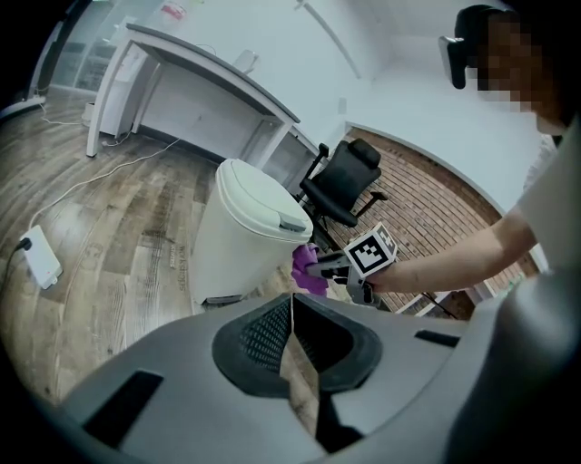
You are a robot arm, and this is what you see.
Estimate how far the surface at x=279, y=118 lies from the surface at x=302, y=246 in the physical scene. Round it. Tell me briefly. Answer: Looks like 85 centimeters.
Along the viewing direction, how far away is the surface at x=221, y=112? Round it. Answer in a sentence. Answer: The surface at x=221, y=112 sits about 104 centimeters away.
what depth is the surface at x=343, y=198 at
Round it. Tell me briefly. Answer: Looks like 124 centimeters.
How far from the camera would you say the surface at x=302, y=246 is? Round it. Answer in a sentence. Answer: It's 34 centimeters away.
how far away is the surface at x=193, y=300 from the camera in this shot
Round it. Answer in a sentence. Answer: Its depth is about 35 centimeters.
